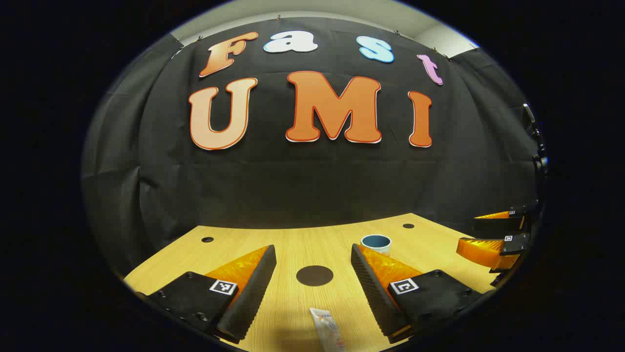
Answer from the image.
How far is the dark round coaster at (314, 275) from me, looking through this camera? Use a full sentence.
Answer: The camera sees the dark round coaster at (314, 275) at a depth of 12.0 inches.
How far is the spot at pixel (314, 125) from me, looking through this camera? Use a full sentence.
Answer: The camera sees the spot at pixel (314, 125) at a depth of 19.5 inches.
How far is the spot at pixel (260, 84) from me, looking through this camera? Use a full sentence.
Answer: The camera sees the spot at pixel (260, 84) at a depth of 16.3 inches.
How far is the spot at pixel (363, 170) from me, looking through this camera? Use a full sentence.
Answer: The camera sees the spot at pixel (363, 170) at a depth of 22.8 inches.
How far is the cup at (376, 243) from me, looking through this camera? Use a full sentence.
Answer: The camera sees the cup at (376, 243) at a depth of 13.0 inches.
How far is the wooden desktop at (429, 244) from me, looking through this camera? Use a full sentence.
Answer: The camera sees the wooden desktop at (429, 244) at a depth of 14.0 inches.
